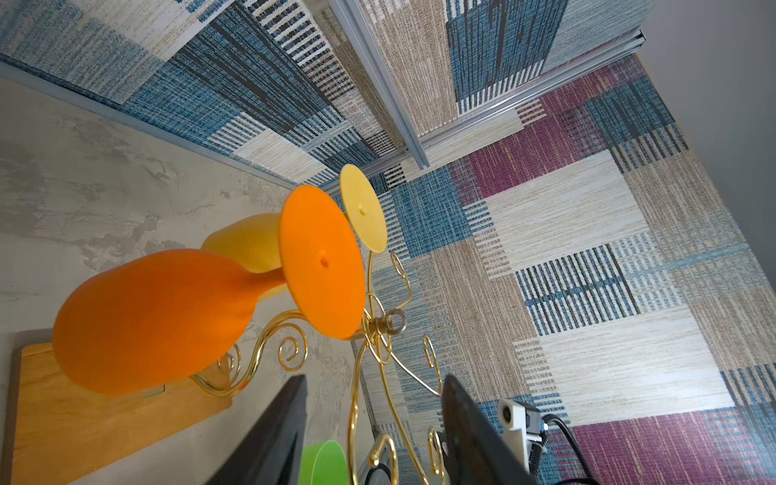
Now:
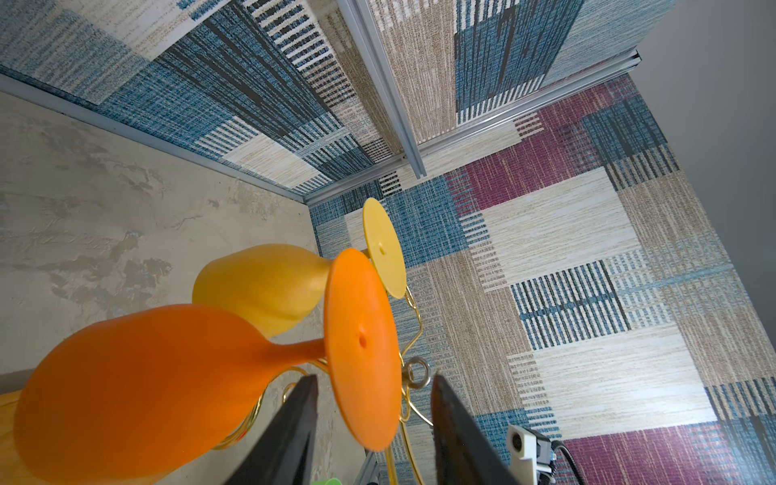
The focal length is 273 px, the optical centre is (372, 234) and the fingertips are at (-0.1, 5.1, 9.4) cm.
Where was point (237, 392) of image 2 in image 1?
[223, 311]
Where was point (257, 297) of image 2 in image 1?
[251, 253]
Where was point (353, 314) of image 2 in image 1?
[313, 241]
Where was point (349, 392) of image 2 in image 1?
[310, 301]
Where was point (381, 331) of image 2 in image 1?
[345, 256]
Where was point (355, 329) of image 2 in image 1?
[316, 253]
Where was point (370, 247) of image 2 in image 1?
[346, 205]
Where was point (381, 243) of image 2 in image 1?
[361, 205]
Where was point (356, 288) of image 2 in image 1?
[316, 219]
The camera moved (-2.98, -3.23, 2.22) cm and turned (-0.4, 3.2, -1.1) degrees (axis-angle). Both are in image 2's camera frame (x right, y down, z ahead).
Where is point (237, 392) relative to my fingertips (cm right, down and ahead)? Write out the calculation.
Match in image 1: (223, 311)
Lens distortion: small
With the camera's turn undone = (223, 311) rotated by (0.4, -3.2, 1.1) degrees = (201, 308)
Shift in y = 308 - 392 = -84 px
Pixels from centre = 308 - 234 = 74 px
Depth = (focal length * move down - pixels from centre * move ahead) / shift = (273 * (-3.23) - 74 * 2.22) / (-84) = (-881.79 - 164.28) / (-84) = -1046.07 / (-84) = 12.5 cm
Right of the camera ~ -6.2 cm
Down from the camera ~ 6.8 cm
From the fingertips = (right, down, depth) - fingertips = (-6.2, 6.8, 12.5) - (-0.1, 5.1, 9.4) = (-6.1, 1.7, 3.1) cm
Would the fingertips close on that exact spot? no
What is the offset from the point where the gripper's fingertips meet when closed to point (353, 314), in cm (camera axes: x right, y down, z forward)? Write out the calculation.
Match in image 1: (313, 241)
Lens distortion: small
With the camera's turn undone = (313, 241) rotated by (0.4, -3.2, 1.1) degrees = (297, 238)
Shift in y = 238 - 314 = -76 px
Pixels from centre = 238 - 234 = 4 px
Depth = (focal length * move down - pixels from centre * move ahead) / shift = (273 * (-3.23) - 4 * 2.22) / (-76) = (-881.79 - 8.88) / (-76) = -890.67 / (-76) = 11.7 cm
Right of the camera ~ -0.8 cm
Down from the camera ~ 3.2 cm
From the fingertips = (right, down, depth) - fingertips = (-0.8, 3.2, 11.7) - (-0.1, 5.1, 9.4) = (-0.7, -1.9, 2.3) cm
Would the fingertips close on that exact spot? no
